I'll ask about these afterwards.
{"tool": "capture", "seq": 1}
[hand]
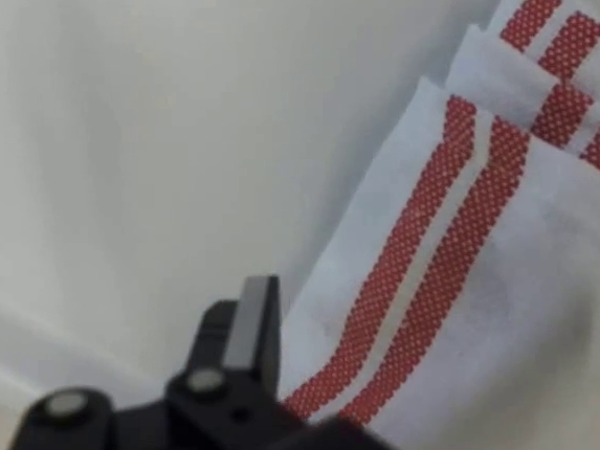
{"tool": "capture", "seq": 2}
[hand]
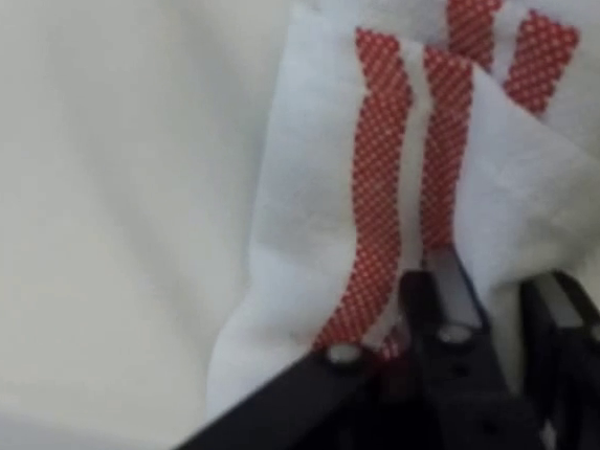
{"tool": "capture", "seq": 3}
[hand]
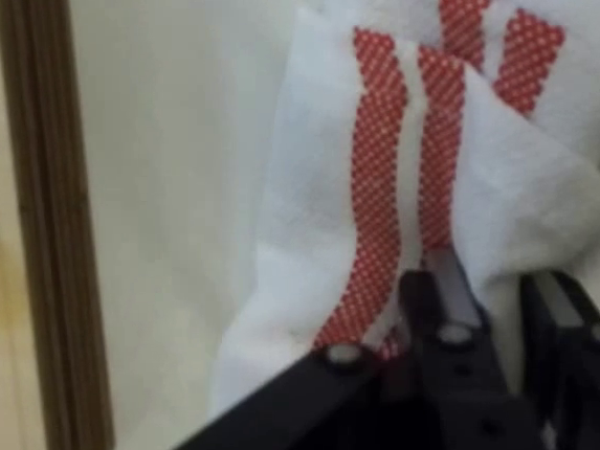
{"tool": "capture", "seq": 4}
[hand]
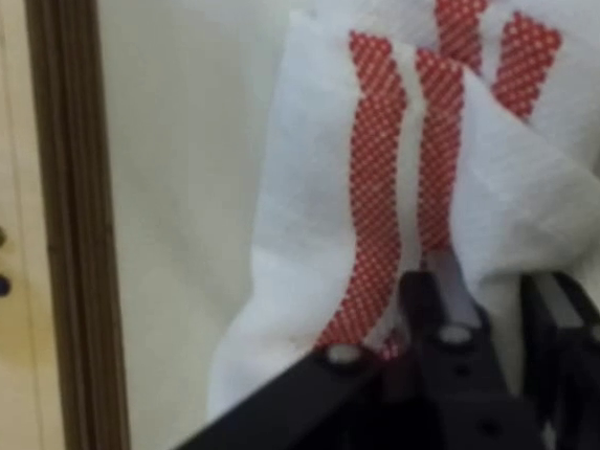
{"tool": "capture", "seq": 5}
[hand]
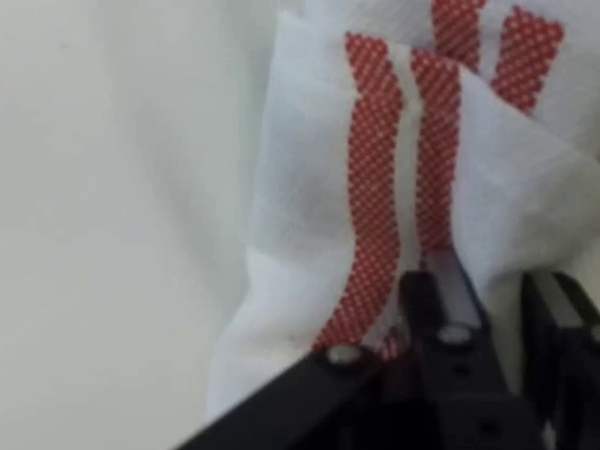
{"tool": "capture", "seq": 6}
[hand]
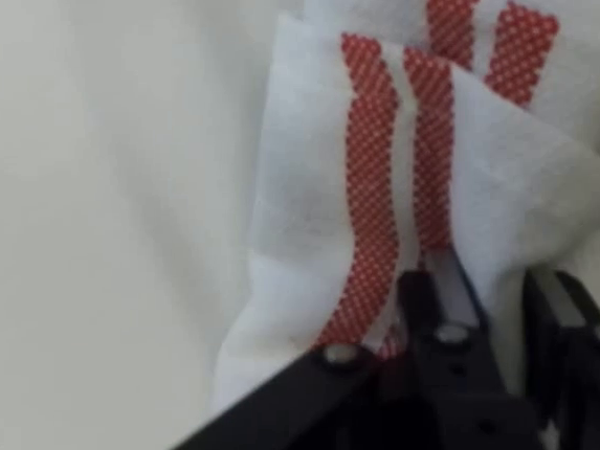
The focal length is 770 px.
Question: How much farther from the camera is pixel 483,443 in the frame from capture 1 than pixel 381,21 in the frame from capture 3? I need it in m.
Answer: 0.049 m.

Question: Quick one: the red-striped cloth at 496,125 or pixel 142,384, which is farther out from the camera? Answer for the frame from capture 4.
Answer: Pixel 142,384.

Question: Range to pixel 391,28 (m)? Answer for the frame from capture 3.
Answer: 0.152 m.

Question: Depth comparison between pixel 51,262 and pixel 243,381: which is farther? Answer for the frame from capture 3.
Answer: Pixel 51,262.

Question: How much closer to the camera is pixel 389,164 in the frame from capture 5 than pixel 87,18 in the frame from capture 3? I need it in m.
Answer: 0.049 m.

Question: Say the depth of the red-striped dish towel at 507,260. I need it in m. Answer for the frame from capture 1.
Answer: 0.195 m.

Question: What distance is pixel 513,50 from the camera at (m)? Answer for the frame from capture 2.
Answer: 0.143 m.

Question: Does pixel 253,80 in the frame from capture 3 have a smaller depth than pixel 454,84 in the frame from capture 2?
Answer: No.

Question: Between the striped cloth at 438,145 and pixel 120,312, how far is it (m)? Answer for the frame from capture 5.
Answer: 0.112 m.

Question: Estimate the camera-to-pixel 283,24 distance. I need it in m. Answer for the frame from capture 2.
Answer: 0.187 m.

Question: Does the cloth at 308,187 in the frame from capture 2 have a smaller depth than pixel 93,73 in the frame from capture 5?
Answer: Yes.

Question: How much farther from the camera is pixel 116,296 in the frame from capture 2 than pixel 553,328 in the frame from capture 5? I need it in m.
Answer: 0.077 m.

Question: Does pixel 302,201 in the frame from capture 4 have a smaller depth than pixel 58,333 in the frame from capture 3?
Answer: Yes.

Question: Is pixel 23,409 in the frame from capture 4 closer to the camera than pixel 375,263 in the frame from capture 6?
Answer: No.

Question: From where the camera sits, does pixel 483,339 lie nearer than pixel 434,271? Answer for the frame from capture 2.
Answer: Yes.

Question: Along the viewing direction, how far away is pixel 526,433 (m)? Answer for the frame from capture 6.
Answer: 0.095 m.

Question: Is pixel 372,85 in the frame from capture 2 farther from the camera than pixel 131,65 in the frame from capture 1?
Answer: No.

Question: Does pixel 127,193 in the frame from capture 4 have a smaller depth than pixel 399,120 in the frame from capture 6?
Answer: No.

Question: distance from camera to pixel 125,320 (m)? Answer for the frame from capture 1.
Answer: 0.255 m.

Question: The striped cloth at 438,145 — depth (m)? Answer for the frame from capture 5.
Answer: 0.154 m.

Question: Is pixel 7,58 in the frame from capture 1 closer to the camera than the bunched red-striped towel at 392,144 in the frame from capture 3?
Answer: No.

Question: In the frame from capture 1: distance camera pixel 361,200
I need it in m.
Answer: 0.223 m.

